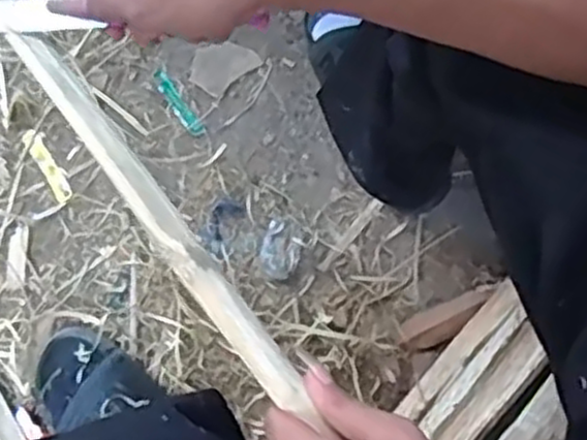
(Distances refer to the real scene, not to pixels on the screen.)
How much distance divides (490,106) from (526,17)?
0.069m

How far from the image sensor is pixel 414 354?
0.836m

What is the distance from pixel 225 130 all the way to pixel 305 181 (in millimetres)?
107

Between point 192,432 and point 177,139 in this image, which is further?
point 177,139

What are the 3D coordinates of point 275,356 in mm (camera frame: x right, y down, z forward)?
(-9, 70, 403)

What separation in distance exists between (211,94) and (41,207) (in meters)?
0.230

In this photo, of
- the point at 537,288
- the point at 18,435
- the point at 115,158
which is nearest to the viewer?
the point at 115,158

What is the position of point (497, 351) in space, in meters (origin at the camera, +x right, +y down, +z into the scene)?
(0.162, 0.105, 0.644)

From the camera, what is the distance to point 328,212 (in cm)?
87.2

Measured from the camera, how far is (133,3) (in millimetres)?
404

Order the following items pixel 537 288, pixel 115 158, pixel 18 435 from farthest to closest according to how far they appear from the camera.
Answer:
pixel 18 435, pixel 537 288, pixel 115 158

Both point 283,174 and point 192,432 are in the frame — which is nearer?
point 192,432

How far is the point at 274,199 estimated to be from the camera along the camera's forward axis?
34.45 inches

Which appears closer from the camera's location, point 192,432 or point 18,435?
point 192,432

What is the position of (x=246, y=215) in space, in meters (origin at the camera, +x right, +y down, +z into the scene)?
(-0.052, -0.005, 0.867)

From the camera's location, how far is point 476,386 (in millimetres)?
621

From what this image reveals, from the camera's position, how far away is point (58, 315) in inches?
32.74

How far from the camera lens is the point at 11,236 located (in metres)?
0.856

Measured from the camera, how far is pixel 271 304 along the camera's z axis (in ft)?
2.785

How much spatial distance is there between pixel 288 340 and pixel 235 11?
1.662ft

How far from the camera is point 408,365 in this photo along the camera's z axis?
33.05 inches

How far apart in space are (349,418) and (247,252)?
0.483m

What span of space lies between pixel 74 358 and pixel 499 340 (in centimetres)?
41.9
